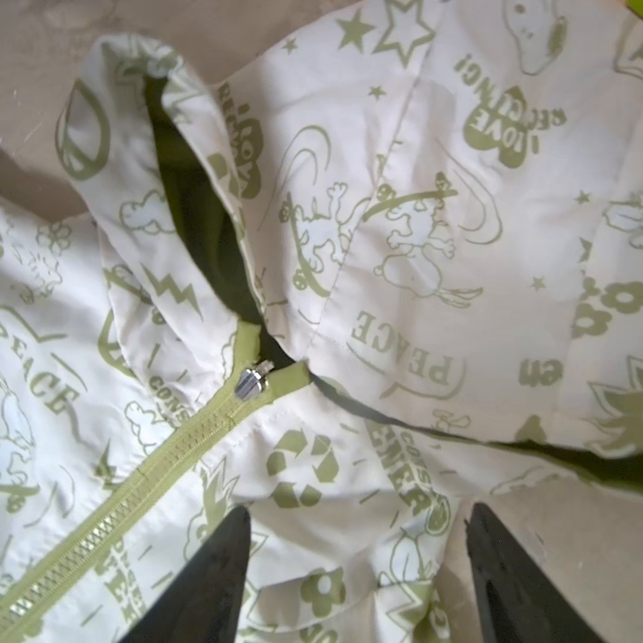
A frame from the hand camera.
In the end effector frame, the vertical misalignment between the approach axis and the green zipper is 9.1cm down.
In this image, the green zipper sits on the gripper's left.
The left/right displacement of the metal zipper slider relative to the tool tip is 4.4cm left.
The distance between the camera and the green zipper comes out to 16.1cm.
